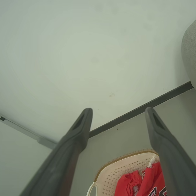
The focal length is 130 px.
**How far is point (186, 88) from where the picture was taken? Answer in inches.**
Around 23.5 in.

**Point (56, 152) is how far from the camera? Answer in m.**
Around 0.077 m.

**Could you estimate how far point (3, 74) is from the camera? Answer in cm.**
Around 71.7 cm.

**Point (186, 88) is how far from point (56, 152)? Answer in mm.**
Around 697 mm.

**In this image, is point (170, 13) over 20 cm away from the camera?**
Yep.

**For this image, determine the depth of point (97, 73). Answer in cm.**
Around 63.3 cm.

